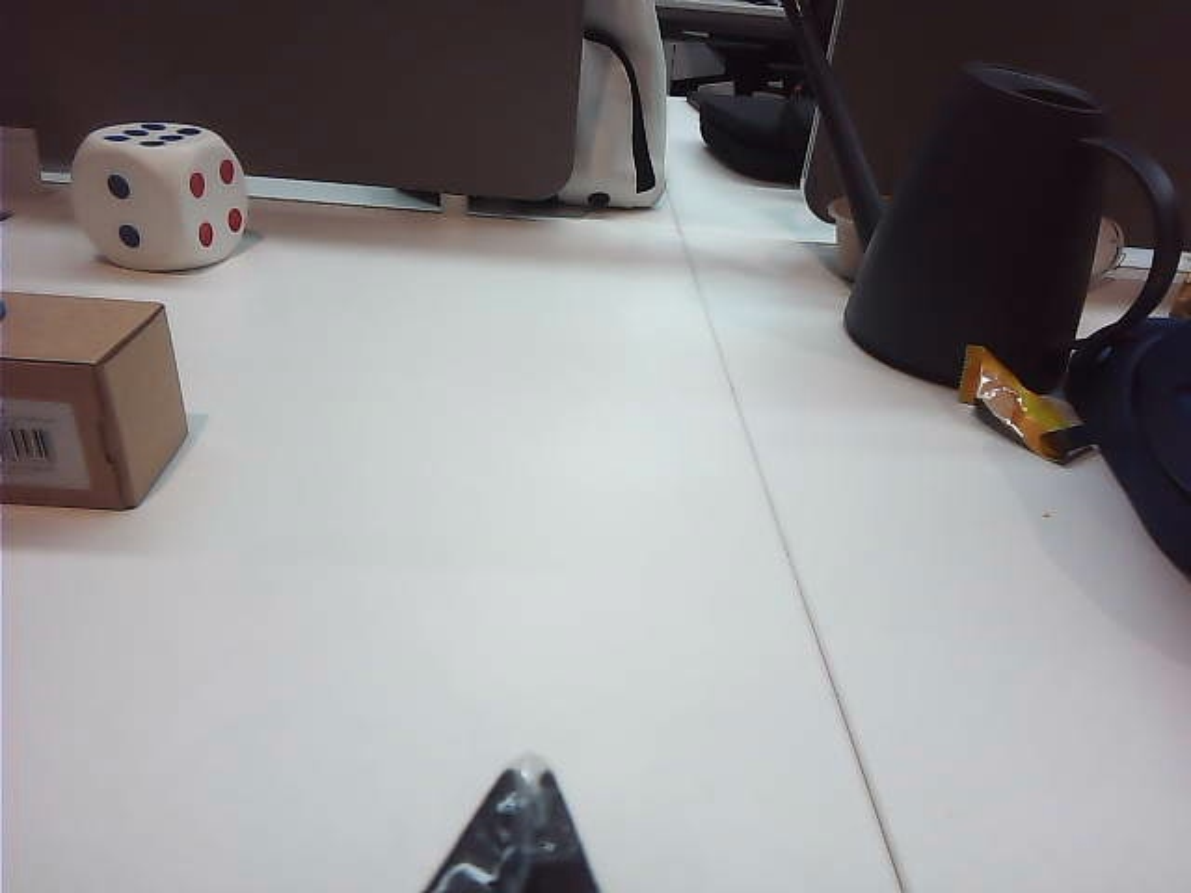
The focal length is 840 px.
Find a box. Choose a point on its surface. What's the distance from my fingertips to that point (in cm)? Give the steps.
Where the fingertips would meet: at (527, 773), depth ≈ 9.6 cm
Box: at (84, 402), depth ≈ 32.8 cm
Ahead = object depth - fingertip depth = 32.8 - 9.6 = 23.2 cm
Right of the fingertips ≈ -19.2 cm
Down from the fingertips ≈ -5.3 cm
Distance = sqrt(ahead^2 + right^2 + down^2) = sqrt(23.2^2 + (-19.2)^2 + (-5.3)^2) = 30.6 cm
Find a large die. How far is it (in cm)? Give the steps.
Position in the image: (160, 192)
Edges: (159, 123), (159, 272)
Span in the image = 272 - 123 = 149 px
True span ≈ 10.2 cm
Distance from the camera = focal length * true span / span in the image = 840 * 10.2 / 149 = 57.5 cm
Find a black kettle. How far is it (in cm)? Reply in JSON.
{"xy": [998, 224], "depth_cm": 48.4}
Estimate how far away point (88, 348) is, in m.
0.33
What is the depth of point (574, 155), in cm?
74.0
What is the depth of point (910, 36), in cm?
64.0
